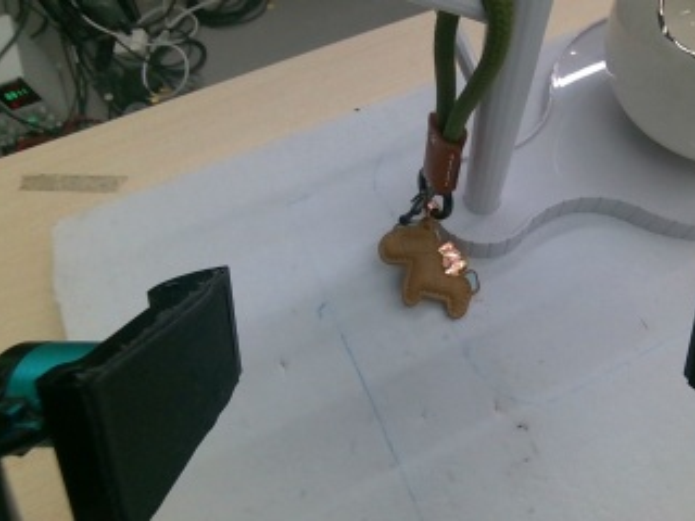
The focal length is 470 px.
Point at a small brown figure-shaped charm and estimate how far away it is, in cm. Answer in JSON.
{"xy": [439, 278], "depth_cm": 24.4}
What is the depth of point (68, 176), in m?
0.31
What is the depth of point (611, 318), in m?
0.25
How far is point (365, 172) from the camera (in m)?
0.28
